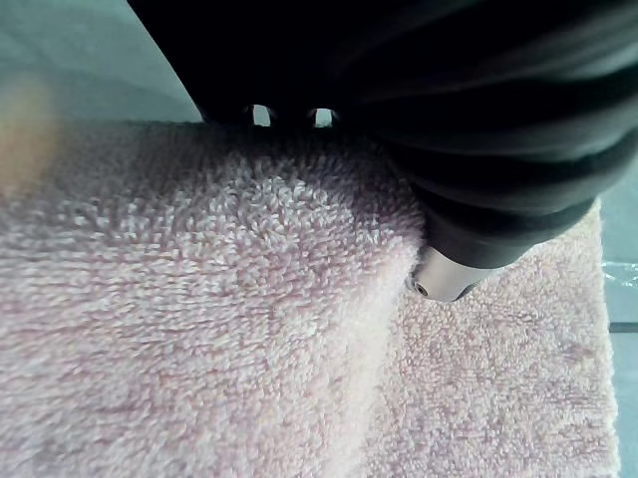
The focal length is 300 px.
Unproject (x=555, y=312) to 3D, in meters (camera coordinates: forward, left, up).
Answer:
(0.110, -0.083, -0.023)

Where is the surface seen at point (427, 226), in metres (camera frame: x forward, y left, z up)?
(0.075, -0.025, 0.006)

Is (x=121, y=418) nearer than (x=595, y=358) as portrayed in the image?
Yes

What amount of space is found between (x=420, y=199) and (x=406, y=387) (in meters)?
0.063

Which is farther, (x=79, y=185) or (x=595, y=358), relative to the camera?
(x=595, y=358)

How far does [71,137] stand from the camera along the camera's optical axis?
8.3cm

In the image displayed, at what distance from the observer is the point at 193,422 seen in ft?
0.255

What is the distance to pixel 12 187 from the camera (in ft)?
0.256

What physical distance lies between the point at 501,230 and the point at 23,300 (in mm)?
119

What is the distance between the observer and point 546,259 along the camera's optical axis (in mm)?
112

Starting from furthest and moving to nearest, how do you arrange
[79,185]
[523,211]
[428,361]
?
[428,361] → [79,185] → [523,211]

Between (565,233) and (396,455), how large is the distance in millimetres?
98

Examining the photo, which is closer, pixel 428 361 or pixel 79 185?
pixel 79 185

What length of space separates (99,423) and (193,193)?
0.066 meters

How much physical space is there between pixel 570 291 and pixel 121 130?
15.9 centimetres

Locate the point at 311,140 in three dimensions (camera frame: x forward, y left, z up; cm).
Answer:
(8.4, 0.5, 3.0)

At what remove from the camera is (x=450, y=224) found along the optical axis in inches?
2.83

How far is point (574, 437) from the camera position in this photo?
9.7cm

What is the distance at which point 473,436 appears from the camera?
9.6 cm

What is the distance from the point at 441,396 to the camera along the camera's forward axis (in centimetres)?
9.9

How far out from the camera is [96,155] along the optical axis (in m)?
0.083

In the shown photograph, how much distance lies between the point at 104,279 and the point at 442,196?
0.296 feet

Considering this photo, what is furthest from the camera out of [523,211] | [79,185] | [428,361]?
[428,361]
